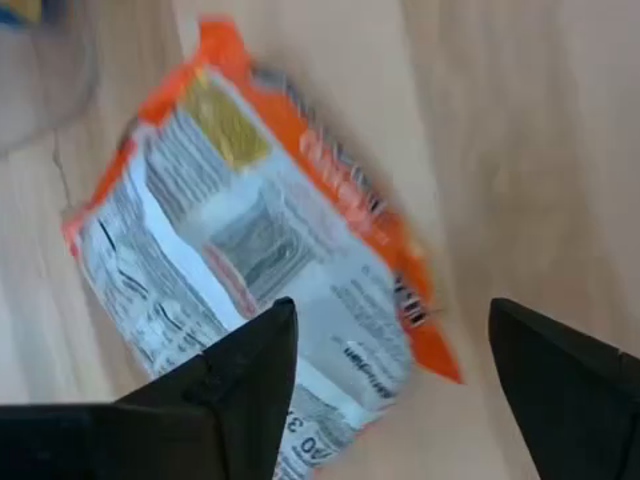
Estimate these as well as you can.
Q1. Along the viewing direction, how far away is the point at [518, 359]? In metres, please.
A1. The depth is 0.087 metres.

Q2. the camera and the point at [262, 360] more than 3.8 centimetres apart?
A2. Yes

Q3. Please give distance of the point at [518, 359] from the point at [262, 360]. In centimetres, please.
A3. Roughly 5.3 centimetres.

